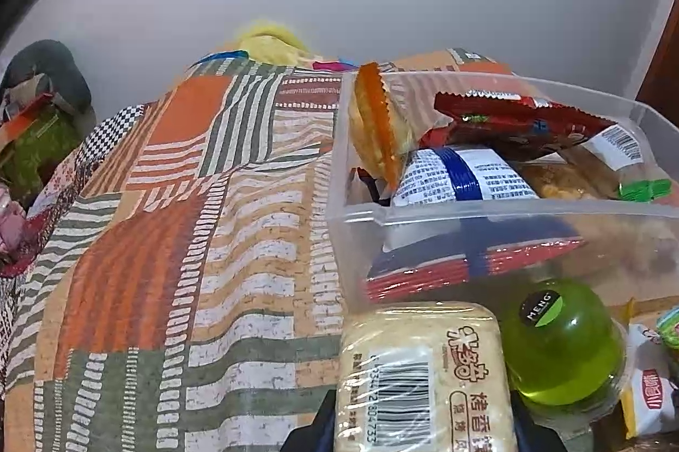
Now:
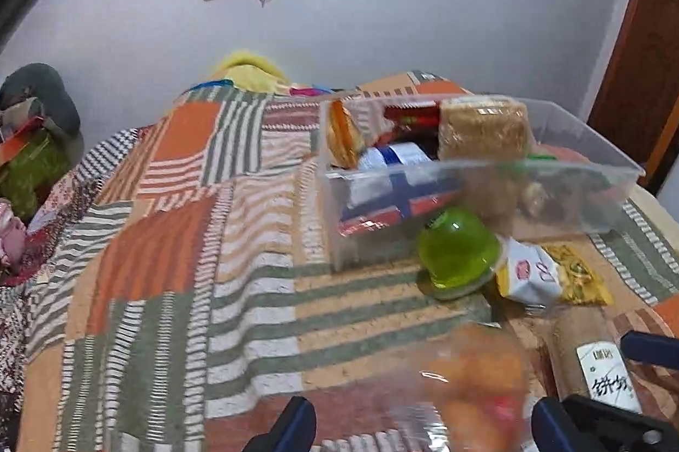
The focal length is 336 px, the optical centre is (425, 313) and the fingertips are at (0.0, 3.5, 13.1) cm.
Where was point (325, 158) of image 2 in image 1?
[346, 158]
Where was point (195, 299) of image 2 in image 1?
[165, 365]
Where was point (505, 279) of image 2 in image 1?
[630, 406]
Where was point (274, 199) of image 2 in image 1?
[273, 215]
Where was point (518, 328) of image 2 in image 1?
out of view
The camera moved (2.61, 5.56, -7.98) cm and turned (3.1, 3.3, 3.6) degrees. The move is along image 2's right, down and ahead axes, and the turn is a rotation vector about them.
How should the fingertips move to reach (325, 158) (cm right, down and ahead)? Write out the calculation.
Match in image 1: (346, 158)
Lens distortion: too large to triangulate
Depth: about 17.9 cm
Right of the camera: about -6.0 cm
Down from the camera: about -9.3 cm
From the fingertips = (right, down, depth) - fingertips = (-6.0, -9.3, 17.9) - (0.0, 3.5, 13.1) = (-6.0, -12.8, 4.8) cm
Is that point where the fingertips would close? no
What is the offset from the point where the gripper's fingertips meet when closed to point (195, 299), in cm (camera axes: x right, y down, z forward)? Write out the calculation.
Match in image 1: (165, 365)
Lens distortion: too large to triangulate
Depth: about 21.0 cm
Right of the camera: about -17.4 cm
Down from the camera: about -1.1 cm
From the fingertips = (right, down, depth) - fingertips = (-17.4, -1.1, 21.0) - (0.0, 3.5, 13.1) = (-17.4, -4.6, 7.9) cm
Is that point where the fingertips would close? no
